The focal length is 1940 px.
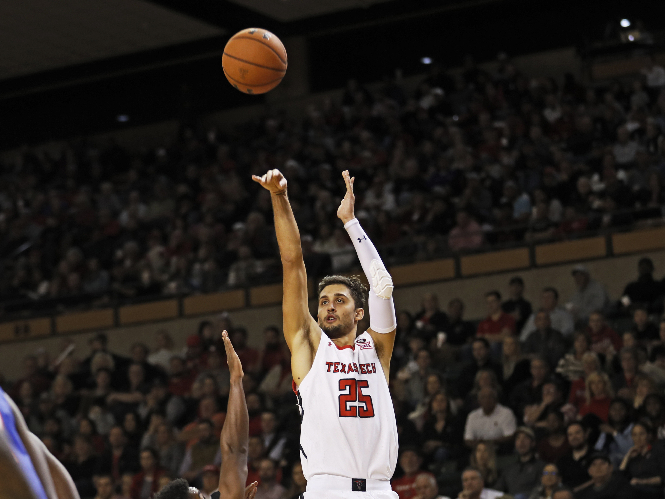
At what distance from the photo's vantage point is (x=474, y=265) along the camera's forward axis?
25.9 metres

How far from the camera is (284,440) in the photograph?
20484 mm

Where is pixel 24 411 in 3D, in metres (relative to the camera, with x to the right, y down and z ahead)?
(-4.21, 2.21, 26.52)

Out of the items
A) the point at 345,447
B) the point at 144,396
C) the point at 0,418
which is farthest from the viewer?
the point at 144,396

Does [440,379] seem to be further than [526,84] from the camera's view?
No

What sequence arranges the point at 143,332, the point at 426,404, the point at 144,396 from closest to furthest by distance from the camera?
the point at 426,404 → the point at 144,396 → the point at 143,332

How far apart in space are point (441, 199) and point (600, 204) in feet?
9.59

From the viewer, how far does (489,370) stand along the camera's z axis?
65.6ft

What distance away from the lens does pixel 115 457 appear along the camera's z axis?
2272cm

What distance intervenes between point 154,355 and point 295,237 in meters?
17.9

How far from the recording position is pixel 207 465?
66.8 ft

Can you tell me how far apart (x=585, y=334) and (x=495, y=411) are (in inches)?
65.0

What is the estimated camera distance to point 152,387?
24766mm

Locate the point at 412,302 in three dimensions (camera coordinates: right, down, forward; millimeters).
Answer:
(1095, 721, 26656)

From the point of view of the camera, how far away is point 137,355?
26.0 m

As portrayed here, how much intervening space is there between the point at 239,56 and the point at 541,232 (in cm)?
1246

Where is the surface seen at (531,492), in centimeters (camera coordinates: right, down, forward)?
(175, 214, 1706)

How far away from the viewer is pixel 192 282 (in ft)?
94.5

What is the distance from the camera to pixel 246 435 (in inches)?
363

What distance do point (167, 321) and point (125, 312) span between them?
3.03ft

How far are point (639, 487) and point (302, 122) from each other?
2123 centimetres

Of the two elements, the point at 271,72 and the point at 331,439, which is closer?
the point at 331,439

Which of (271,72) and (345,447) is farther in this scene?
(271,72)
